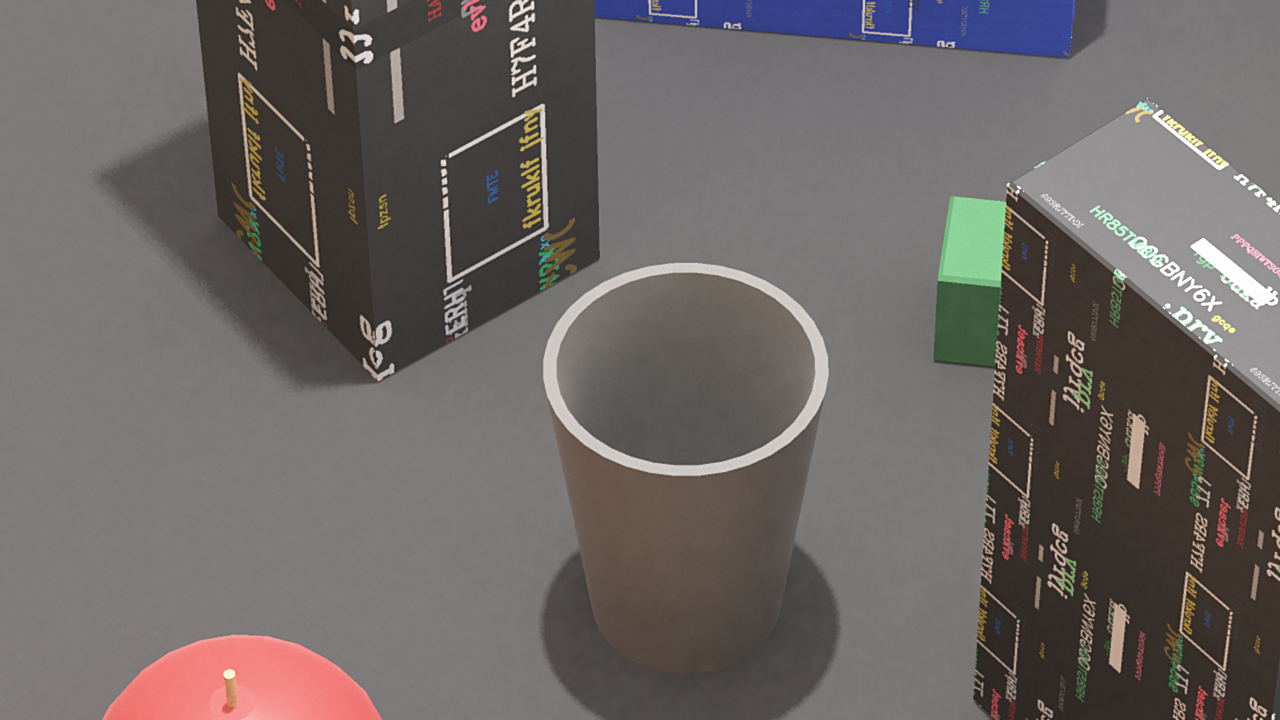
Need depth of the cup at (685, 402) from the camera. Use cm. Digits only.
120.3

Let me know the depth of the spot at pixel (1211, 161). Use cm. Digits only.
106.9

Estimate how far from the lens the spot at pixel (562, 363) is. Use cm. Digits only.
116.5

Range to the spot at pixel (610, 303), in cm? Digits only.
117.5

I want to know how far the spot at pixel (687, 21) is from the camera. Use cm. Digits only.
134.9

